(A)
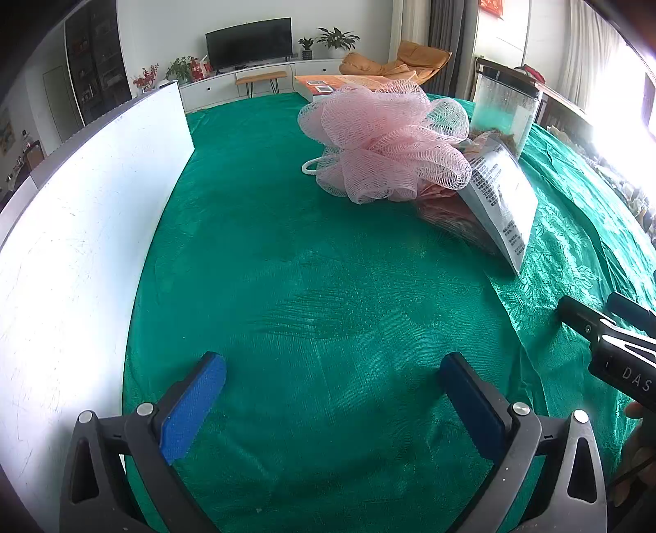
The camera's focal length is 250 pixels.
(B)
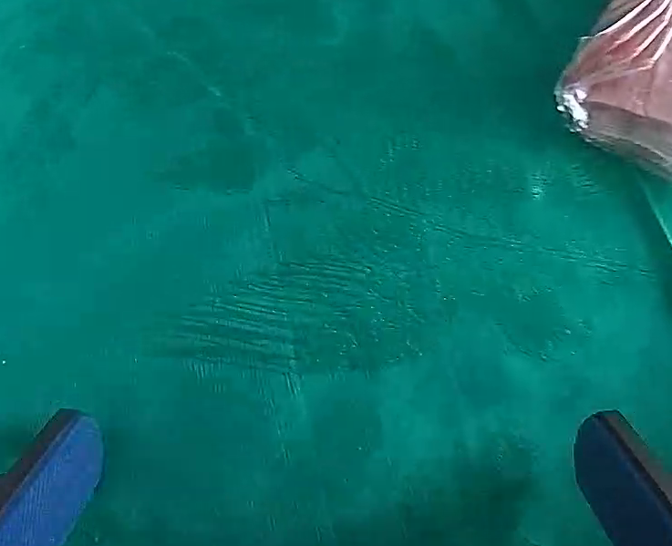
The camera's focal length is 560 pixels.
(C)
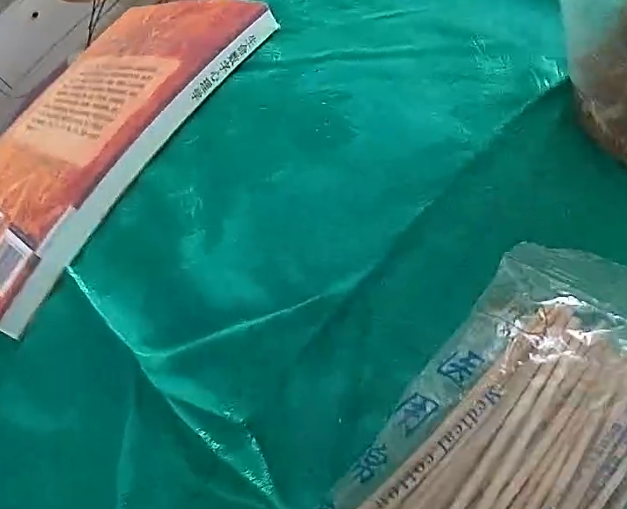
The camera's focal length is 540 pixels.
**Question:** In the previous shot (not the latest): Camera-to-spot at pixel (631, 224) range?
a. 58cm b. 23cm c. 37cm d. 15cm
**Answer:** d.

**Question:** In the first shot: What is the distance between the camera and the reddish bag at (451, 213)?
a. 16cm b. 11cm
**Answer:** a.

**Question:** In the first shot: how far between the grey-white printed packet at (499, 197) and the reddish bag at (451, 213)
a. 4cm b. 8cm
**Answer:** a.

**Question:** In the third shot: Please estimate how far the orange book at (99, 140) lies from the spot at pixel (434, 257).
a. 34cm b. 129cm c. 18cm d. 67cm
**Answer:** c.

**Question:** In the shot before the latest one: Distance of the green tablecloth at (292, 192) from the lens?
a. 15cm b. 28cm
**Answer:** a.

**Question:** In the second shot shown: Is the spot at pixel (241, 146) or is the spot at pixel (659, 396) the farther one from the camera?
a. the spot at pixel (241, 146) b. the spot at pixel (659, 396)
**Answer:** a.

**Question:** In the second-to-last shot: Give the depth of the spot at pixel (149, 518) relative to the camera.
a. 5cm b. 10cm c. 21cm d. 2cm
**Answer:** b.

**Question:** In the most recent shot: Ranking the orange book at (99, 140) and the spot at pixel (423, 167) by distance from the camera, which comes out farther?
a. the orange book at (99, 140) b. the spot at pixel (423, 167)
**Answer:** a.

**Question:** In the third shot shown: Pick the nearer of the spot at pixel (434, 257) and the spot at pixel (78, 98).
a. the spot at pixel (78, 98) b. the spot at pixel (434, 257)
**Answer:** b.

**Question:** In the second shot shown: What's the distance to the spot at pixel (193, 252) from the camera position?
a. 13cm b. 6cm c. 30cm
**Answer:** a.

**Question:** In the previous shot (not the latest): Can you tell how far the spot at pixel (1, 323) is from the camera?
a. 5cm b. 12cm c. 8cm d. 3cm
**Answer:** b.

